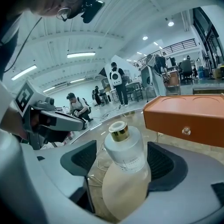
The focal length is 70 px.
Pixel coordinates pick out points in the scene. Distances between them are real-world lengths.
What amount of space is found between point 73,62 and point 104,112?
10.586 feet

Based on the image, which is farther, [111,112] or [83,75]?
[83,75]

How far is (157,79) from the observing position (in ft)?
3.60

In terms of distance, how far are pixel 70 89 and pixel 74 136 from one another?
16.688 ft

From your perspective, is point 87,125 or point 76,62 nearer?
point 87,125

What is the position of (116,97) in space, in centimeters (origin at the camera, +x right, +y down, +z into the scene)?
(26.3, -86.9, 383.7)

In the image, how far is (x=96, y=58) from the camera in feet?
10.53

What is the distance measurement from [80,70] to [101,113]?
3.76 meters

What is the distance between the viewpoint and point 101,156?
71.9cm

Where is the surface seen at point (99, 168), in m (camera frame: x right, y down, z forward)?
(-0.145, 0.565, 0.557)

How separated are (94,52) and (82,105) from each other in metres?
2.38

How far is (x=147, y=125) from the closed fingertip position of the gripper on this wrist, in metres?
0.14

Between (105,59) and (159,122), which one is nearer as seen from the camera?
(159,122)

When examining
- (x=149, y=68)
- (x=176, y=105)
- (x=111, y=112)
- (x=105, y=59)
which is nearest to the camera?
(x=176, y=105)

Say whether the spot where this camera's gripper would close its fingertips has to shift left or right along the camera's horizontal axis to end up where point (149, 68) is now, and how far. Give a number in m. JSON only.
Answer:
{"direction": "right", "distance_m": 0.690}

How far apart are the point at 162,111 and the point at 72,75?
229.32 inches

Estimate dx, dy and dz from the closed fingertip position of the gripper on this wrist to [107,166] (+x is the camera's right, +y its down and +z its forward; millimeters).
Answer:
(-63, 489, 448)

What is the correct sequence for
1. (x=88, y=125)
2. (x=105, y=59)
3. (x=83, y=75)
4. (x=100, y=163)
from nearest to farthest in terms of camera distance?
(x=100, y=163) → (x=88, y=125) → (x=105, y=59) → (x=83, y=75)

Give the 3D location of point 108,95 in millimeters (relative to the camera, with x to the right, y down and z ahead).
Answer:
(-216, -1001, 4088)

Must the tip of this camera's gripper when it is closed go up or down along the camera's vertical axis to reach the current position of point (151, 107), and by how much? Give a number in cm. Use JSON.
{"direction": "up", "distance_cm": 6.3}

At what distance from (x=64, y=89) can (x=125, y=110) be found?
5.67m

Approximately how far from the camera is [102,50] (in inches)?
100.72

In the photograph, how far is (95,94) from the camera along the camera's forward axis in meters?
4.45

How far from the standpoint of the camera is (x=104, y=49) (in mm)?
2478

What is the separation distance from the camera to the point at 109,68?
3626 mm

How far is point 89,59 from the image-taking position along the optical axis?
123.83 inches

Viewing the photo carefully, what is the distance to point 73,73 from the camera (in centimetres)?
403.9
